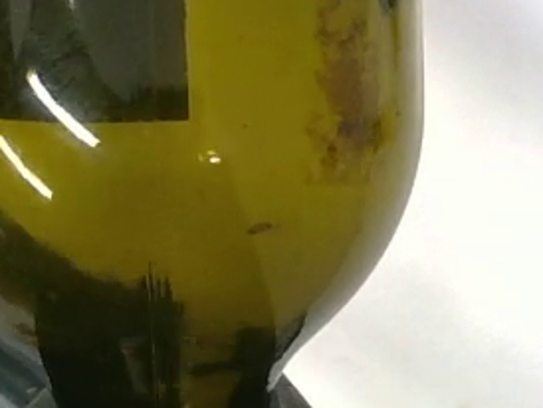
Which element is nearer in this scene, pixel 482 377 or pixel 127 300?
pixel 127 300

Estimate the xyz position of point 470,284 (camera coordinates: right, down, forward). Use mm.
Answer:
(90, 37, 359)

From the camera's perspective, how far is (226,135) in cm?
8.8

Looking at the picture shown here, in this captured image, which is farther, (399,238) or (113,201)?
(399,238)

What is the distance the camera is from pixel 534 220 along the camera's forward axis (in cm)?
34.3

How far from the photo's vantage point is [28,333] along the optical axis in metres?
0.10

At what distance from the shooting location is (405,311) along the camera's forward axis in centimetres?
37.1

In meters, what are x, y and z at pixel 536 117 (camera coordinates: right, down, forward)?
(0.106, -0.034, 0.327)

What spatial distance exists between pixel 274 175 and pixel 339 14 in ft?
0.07

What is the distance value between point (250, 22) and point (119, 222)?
27 millimetres

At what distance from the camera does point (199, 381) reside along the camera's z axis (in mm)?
99

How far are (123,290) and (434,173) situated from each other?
26.8cm

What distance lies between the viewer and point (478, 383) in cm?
37.7

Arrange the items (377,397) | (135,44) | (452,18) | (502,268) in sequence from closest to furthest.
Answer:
(135,44) → (452,18) → (502,268) → (377,397)

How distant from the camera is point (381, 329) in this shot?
377 millimetres

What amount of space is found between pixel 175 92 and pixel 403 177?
0.04m

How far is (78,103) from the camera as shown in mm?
85

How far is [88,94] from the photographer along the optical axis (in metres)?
0.09

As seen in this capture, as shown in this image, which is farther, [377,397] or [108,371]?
[377,397]

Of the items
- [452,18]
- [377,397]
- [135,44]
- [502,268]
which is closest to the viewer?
[135,44]

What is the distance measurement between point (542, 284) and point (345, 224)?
27.7cm

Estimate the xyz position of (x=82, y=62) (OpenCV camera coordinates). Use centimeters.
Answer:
(-2.1, -1.5, 8.5)
